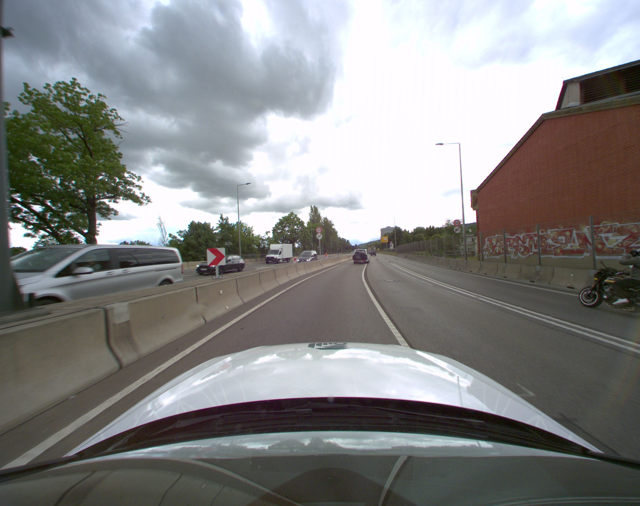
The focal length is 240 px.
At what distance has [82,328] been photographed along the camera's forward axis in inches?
113

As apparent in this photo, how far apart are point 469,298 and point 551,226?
9771 millimetres

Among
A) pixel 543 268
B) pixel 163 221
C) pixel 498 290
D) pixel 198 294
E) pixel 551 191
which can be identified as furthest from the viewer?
pixel 163 221

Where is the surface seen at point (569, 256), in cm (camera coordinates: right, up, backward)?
(1256, -24, -1229)

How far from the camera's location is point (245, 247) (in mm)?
40605

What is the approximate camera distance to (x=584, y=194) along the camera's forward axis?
11440 mm

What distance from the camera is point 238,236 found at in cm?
3900

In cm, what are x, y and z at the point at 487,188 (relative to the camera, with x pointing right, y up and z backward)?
(1253, 477, -1843)

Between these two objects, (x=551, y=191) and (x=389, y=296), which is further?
(x=551, y=191)

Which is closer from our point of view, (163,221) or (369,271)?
(369,271)

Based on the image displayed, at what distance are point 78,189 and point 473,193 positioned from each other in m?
32.8

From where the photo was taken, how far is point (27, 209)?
18.5m

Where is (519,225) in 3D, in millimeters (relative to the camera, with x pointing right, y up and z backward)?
(12573, 1637, -15439)

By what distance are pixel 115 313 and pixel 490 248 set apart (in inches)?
857

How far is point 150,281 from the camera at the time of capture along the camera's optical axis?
754cm

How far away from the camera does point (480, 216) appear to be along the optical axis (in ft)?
63.6

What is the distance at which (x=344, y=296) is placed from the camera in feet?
27.3

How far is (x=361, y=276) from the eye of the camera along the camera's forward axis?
15.2 m

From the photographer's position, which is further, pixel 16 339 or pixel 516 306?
pixel 516 306

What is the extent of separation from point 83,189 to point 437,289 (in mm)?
24008

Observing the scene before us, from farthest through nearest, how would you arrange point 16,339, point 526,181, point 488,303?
1. point 526,181
2. point 488,303
3. point 16,339

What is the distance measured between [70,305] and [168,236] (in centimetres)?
3698

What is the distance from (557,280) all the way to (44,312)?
15753mm
